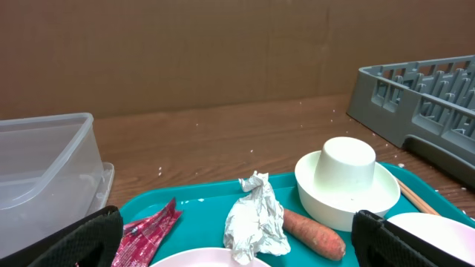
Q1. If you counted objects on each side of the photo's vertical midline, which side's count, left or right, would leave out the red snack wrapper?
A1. right

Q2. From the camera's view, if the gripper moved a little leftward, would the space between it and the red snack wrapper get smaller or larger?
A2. smaller

